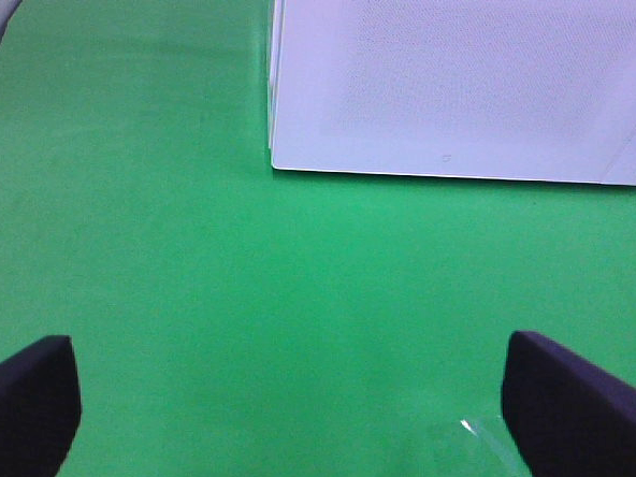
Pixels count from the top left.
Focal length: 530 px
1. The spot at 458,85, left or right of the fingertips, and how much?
143 millimetres right
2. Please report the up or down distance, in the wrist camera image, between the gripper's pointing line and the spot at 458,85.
30 millimetres up
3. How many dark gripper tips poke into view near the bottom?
There are two, one on each side.
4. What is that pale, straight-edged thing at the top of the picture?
It looks like a flat, whitish-lavender panel or the side of a box, but I can't tell exactly what it is.
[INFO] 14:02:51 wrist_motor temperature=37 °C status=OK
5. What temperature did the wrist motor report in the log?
The wrist motor reported 37 °C.
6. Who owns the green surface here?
The photo can't tell me that.
